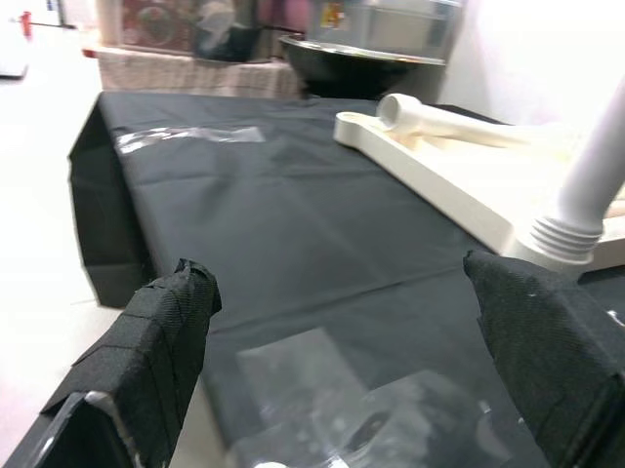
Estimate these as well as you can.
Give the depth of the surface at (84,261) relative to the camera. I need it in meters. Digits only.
0.750

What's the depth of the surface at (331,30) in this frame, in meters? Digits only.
0.948

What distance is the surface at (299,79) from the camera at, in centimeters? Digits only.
100.5

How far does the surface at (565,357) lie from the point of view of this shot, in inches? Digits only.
2.6

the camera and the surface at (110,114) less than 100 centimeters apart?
Yep

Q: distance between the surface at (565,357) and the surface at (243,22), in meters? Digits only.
1.182

